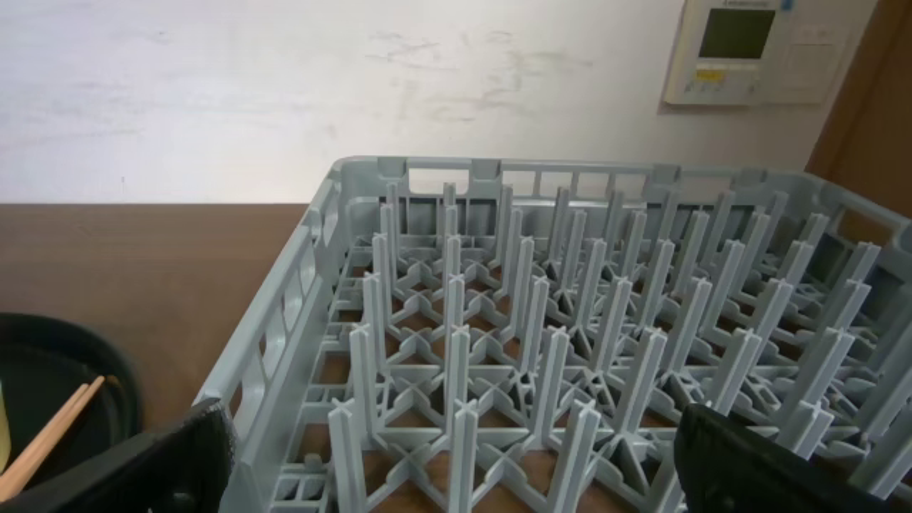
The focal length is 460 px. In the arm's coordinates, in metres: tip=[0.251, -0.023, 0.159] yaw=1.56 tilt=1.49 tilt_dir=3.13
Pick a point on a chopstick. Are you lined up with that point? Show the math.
Chopstick: at (33, 456)
Spot straight below the gripper: below the picture
Gap right in the picture ≈ -0.232 m
Gap up in the picture ≈ 0.103 m
Picture right, in the arm's axes = (cos(yaw), sin(yaw)) = (cos(1.56), sin(1.56)) = (0.011, 1.000)
Picture up, in the arm's axes = (-sin(yaw), cos(yaw)) = (-1.000, 0.011)
Move = gap right × picture right + gap up × picture up = -0.232 × (0.011, 1.000) + 0.103 × (-1.000, 0.011) = (-0.106, -0.231) m
New position = tip + move = (0.251, -0.023) + (-0.106, -0.231) = (0.145, -0.254) m
Length of the move = √((-0.106)² + (-0.231)²) = 0.254 m
Lined up (within 0.02 m)? 0.254 ≥ 0.02, so no
